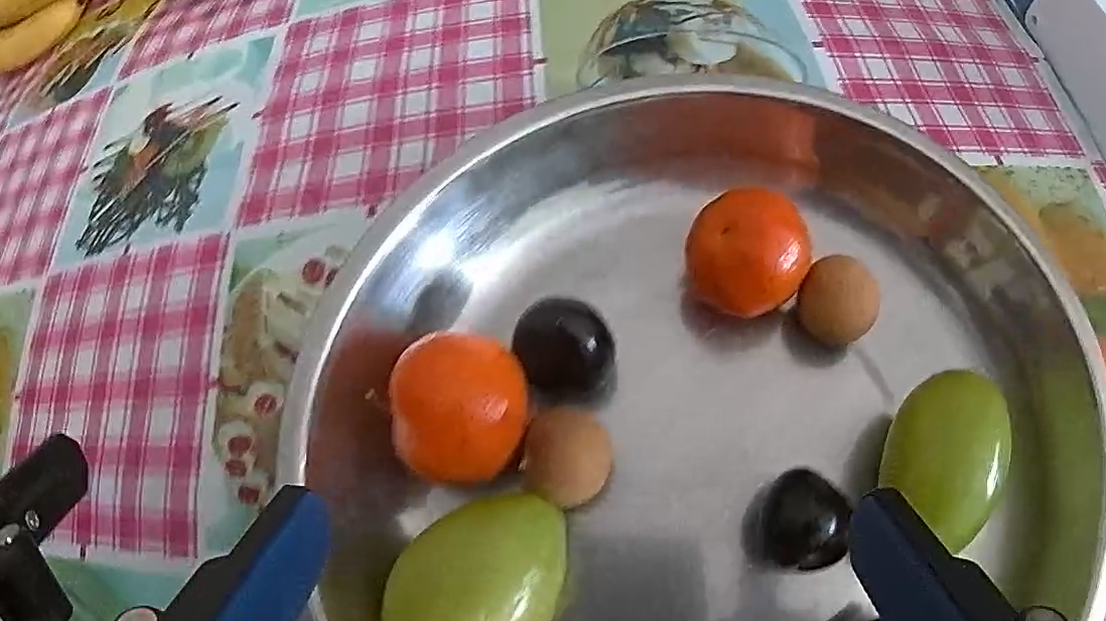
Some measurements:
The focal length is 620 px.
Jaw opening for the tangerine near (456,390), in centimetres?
3.4cm

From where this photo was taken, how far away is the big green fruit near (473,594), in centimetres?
Somewhere near 12.7cm.

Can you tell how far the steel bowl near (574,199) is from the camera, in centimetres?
Roughly 19.5cm from the viewpoint.

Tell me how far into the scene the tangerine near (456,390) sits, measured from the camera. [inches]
Maybe 5.7in.

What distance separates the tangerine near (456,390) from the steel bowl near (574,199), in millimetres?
My estimate is 80mm.

